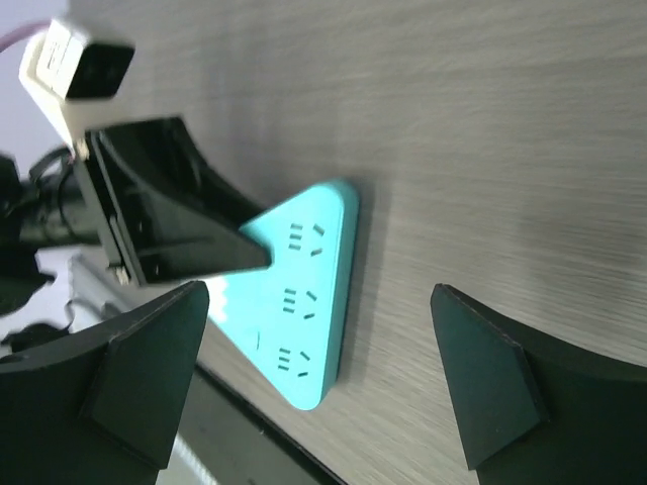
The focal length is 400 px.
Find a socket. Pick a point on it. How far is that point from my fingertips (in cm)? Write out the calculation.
Where the fingertips would meet: pixel (317, 289), depth ≈ 14.9 cm
Socket: pixel (281, 312), depth ≈ 25.8 cm
Ahead = object depth − fingertip depth = 25.8 − 14.9 = 10.9 cm
Right of the fingertips ≈ -2.5 cm
Down from the fingertips ≈ 2.8 cm
Straight-line distance = √(ahead² + right² + down²) = √(10.9² + (-2.5)² + 2.8²) = 11.5 cm
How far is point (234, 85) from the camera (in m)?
0.330
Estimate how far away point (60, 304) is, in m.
0.761
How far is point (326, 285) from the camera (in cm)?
24.3
